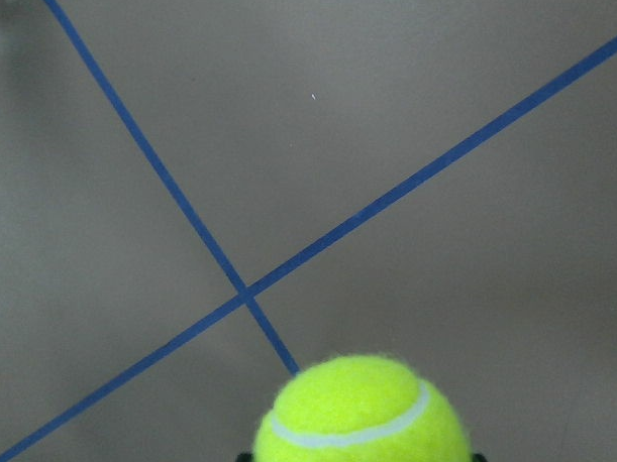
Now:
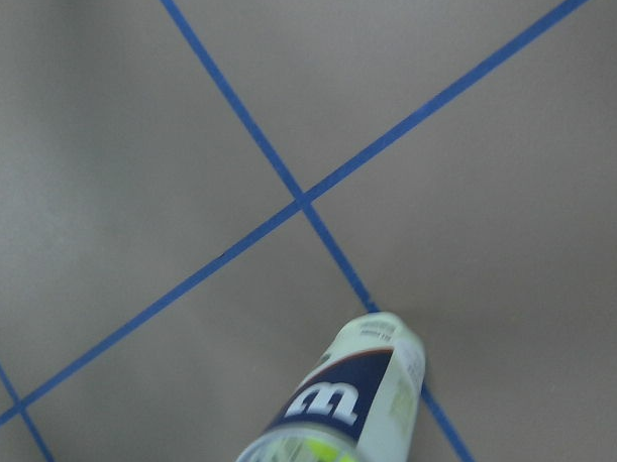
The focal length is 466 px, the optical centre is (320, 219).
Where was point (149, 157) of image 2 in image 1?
[96, 245]
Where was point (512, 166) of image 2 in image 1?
[443, 273]
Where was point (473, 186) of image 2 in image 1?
[406, 289]
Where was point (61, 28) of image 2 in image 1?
[10, 114]
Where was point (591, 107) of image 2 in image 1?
[514, 221]
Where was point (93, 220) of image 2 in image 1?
[39, 304]
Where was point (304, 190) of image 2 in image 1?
[247, 284]
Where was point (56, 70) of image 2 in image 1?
[4, 154]
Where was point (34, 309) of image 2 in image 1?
out of view
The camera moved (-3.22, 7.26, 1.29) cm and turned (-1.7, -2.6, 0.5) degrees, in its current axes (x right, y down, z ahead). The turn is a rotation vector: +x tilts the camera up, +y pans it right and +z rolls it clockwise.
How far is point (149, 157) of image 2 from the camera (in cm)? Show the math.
In image 1: (96, 245)
Lens distortion: small
Corrected for the turn = (96, 245) rotated by (1.7, 2.6, -0.5) degrees = (122, 233)
Parallax in y = 233 - 157 = 76 px
Pixels from centre = 233 - 219 = 14 px
Depth = (focal length × move down - pixels from centre × move ahead) / parallax = (466 × 7.26 - 14 × 1.29) / 76 = (3383.16 - 18.06) / 76 = 3365.1 / 76 = 44.3 cm
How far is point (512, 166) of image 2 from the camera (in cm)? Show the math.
In image 1: (443, 273)
Lens distortion: small
Corrected for the turn = (443, 273) rotated by (1.7, 2.6, -0.5) degrees = (466, 258)
Parallax in y = 258 - 166 = 92 px
Pixels from centre = 258 - 219 = 39 px
Depth = (focal length × move down - pixels from centre × move ahead) / parallax = (466 × 7.26 - 39 × 1.29) / 92 = (3383.16 - 50.31) / 92 = 3332.85 / 92 = 36.2 cm
